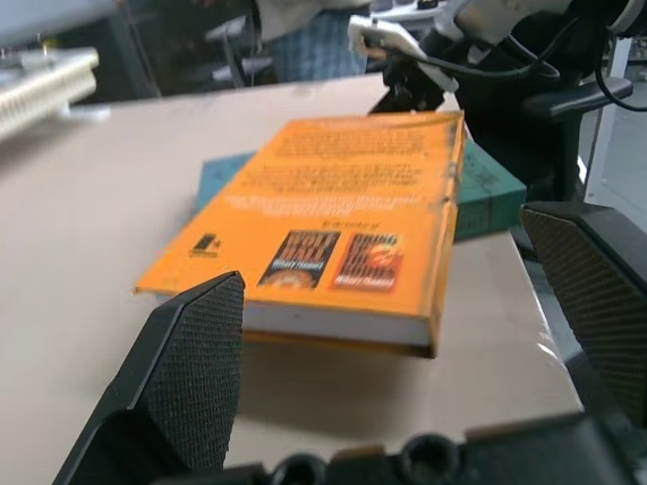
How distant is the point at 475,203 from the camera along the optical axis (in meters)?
0.29

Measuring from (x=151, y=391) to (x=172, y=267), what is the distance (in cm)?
17.4

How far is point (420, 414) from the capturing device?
21.0 centimetres

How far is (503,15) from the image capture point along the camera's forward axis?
1.148ft

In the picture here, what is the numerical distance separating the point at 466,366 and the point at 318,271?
0.303ft

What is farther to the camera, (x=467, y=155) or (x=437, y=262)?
(x=467, y=155)

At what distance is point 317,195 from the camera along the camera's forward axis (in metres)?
0.27

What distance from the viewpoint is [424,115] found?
33.5cm

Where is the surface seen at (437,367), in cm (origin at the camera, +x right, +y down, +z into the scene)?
(5.9, 6.4, 22.8)

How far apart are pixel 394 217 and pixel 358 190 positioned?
0.04 meters

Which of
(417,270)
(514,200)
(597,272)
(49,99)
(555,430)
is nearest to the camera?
(555,430)

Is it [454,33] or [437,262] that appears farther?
[454,33]

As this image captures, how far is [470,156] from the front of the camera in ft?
1.09

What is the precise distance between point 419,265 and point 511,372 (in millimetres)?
78

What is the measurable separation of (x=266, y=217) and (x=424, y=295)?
0.360 ft

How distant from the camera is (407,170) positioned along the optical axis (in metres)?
0.28

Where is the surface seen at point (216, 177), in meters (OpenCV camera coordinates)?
(-0.086, -0.053, 0.361)

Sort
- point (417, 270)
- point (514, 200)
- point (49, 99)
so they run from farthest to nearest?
point (49, 99)
point (514, 200)
point (417, 270)

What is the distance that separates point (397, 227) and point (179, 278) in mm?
111

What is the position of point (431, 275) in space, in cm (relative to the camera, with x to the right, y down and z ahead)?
(4.7, 1.5, 19.4)

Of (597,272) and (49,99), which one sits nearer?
(597,272)

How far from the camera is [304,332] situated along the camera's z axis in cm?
20.6

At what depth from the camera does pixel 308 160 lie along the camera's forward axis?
0.31m
